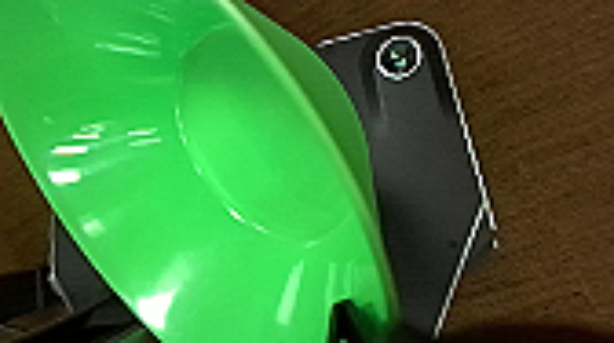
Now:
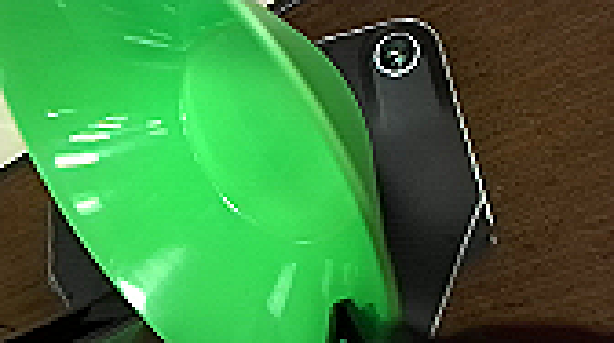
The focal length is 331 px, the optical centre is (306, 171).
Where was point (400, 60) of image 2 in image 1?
[401, 63]
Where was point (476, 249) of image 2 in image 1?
[480, 252]
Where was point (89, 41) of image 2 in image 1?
[83, 50]
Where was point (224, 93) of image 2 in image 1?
[220, 101]
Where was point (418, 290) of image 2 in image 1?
[419, 296]
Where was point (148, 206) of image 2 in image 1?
[143, 215]
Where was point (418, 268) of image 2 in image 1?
[419, 274]
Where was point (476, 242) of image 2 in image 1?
[480, 244]
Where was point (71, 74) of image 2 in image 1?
[65, 83]
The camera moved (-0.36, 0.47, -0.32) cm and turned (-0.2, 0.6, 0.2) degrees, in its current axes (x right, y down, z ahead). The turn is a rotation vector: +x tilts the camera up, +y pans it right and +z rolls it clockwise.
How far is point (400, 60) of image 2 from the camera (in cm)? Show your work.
Same point in image 1: (401, 63)
Lens distortion: small
Without the rotation = (401, 63) rotated by (0.2, -0.6, -0.2) degrees = (397, 62)
Disparity in x = 397 − 400 = -3 px, too small to triangulate
Estimated depth ≈ 44.9 cm
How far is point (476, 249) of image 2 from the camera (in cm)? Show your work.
Same point in image 1: (480, 252)
Lens distortion: small
Without the rotation = (480, 252) rotated by (0.2, -0.6, -0.2) degrees = (476, 250)
Disparity in y = 250 − 249 = 1 px, too small to triangulate
Estimated depth ≈ 43.6 cm
